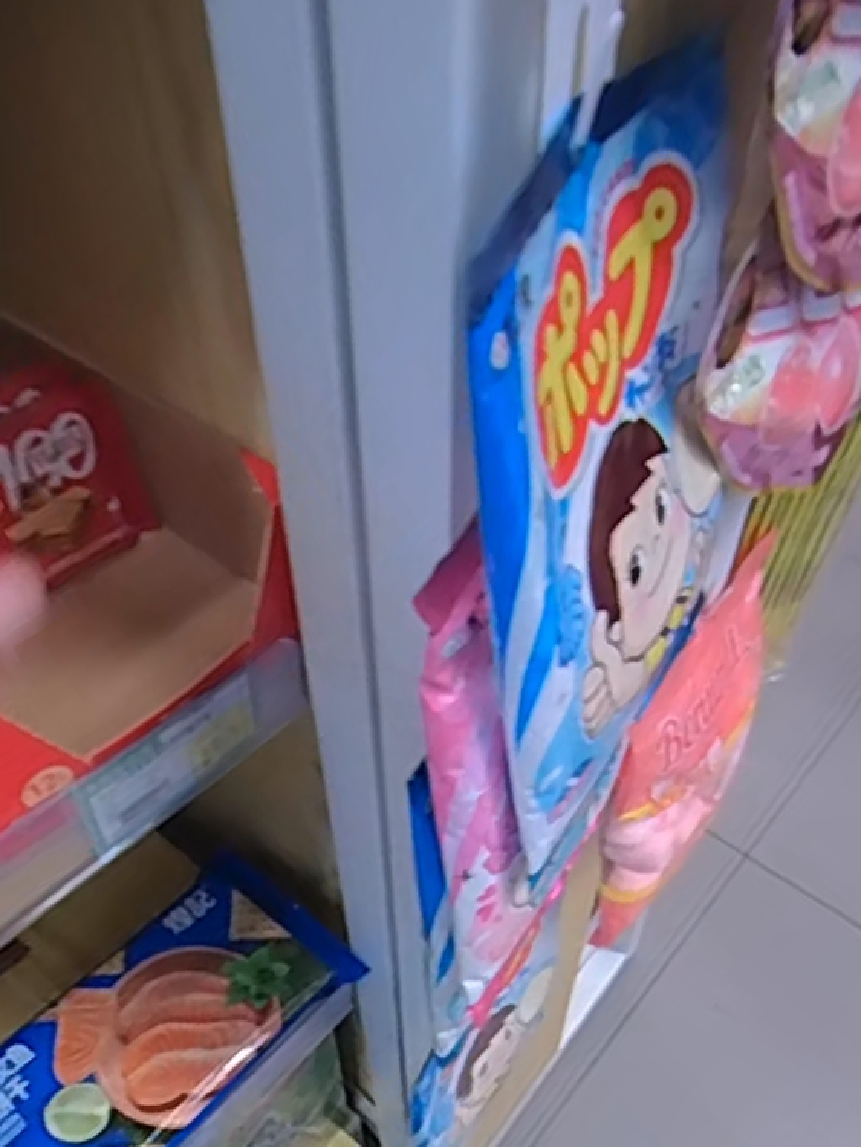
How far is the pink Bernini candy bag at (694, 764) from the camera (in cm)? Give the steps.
Opposite edges: (775, 539), (595, 927)
Physical size ≈ 20.7 cm
Size in pixels = √((775 - 595)² + (927 - 539)²) = 428 px
Focal length ≈ 970 px
Distance from the camera = focal length × physical size / size in pixels = 970 × 20.7 / 428 = 46.9 cm
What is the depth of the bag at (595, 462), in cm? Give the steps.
Opposite edges: (575, 101), (559, 870)
Physical size ≈ 20.3 cm
Size in pixels = √((575 - 559)² + (870 - 101)²) = 769 px
Distance from the camera = focal length × physical size / size in pixels = 970 × 20.3 / 769 = 25.6 cm
